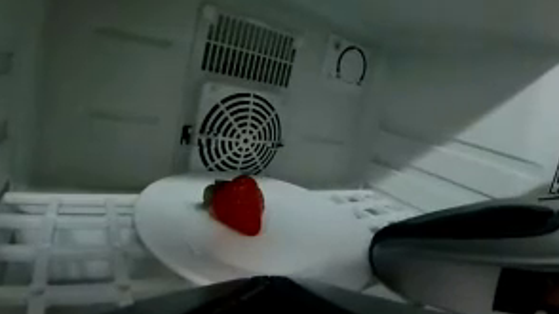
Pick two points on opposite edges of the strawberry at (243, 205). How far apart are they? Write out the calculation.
Real size: about 3.3 cm
Opposite edges: (208, 205), (263, 205)
Size in pixels = 263 - 208 = 55 px
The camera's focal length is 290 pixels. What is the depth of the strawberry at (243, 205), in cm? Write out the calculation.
Distance from the camera = focal length * real size / size in pixels = 290 * 3.3 / 55 = 17.4 cm
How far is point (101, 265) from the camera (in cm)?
12.1
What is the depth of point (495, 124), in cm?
21.8
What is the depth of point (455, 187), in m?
0.246
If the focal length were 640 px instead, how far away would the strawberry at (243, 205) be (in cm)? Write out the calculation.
Distance from the camera = focal length * real size / size in pixels = 640 * 3.3 / 55 = 38.4 cm
